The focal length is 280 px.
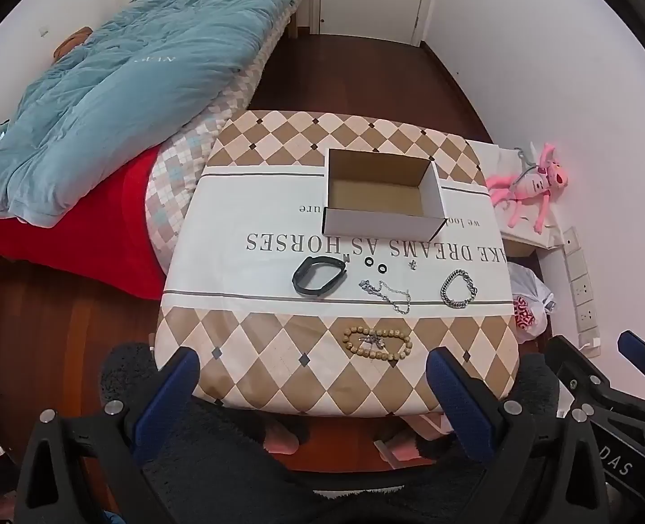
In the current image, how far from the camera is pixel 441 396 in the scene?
91 millimetres

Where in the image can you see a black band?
[319, 274]

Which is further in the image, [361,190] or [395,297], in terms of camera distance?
[361,190]

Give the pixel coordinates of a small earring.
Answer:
(412, 263)

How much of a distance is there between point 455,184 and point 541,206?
0.590m

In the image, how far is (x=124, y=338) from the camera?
74.7 cm

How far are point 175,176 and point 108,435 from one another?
0.490m

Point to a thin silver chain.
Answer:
[388, 294]

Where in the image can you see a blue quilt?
(120, 98)

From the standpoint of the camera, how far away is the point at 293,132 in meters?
0.524

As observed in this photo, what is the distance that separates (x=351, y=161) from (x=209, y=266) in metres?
0.284

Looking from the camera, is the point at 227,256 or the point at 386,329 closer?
the point at 386,329

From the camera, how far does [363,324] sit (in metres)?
0.374

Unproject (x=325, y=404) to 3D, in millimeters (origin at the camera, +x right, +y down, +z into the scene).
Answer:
(6, 186, 327)

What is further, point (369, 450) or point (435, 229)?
point (369, 450)

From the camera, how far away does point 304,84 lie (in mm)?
1342

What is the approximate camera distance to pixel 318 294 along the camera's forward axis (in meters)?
0.379

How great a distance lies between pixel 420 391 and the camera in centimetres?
33.8

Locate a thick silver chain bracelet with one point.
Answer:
(459, 289)

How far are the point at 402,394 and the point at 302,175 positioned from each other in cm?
39.1

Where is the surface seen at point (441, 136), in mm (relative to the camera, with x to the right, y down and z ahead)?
(278, -293, 553)

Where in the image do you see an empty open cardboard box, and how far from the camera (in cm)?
(379, 197), 46.2 cm

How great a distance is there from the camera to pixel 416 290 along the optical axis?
399mm
